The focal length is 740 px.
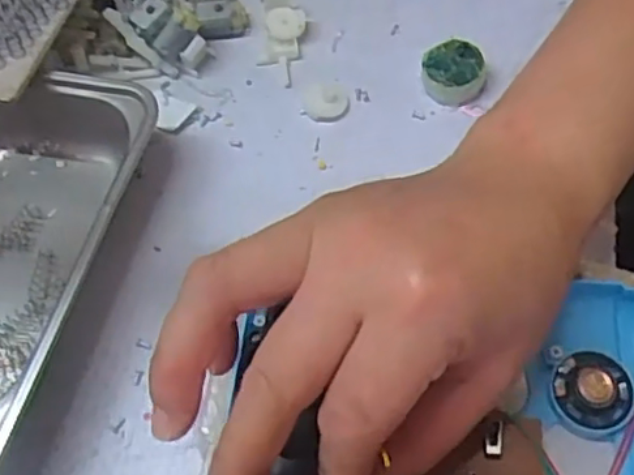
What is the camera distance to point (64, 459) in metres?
0.32

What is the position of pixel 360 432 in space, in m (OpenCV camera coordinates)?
(0.012, 0.053, 0.205)

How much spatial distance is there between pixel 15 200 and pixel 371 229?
232 millimetres

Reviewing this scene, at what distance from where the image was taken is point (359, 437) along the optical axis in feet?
0.68

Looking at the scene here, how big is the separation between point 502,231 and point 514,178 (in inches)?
0.99

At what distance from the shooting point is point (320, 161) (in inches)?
14.76

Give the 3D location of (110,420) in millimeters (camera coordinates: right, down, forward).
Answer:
(-86, 76, 325)

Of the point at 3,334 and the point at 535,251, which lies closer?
the point at 535,251

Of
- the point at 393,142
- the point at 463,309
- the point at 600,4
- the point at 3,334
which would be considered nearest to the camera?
the point at 463,309

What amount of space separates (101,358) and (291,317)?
15.8cm

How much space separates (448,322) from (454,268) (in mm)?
15

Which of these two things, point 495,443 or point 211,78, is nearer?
point 495,443

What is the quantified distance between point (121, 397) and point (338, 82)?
19.1 centimetres

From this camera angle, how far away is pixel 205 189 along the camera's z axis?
14.66 inches

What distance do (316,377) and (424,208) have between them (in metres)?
0.06

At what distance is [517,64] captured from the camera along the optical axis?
39.8 centimetres

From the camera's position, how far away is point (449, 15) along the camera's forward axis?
420 mm

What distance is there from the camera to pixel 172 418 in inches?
8.84

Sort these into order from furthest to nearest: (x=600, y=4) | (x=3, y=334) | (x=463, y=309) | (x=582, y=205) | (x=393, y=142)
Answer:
(x=393, y=142) → (x=3, y=334) → (x=600, y=4) → (x=582, y=205) → (x=463, y=309)

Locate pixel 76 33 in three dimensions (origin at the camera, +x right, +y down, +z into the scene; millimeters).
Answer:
(-132, -112, 408)

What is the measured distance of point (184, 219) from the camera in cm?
36.5

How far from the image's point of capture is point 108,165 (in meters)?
0.38
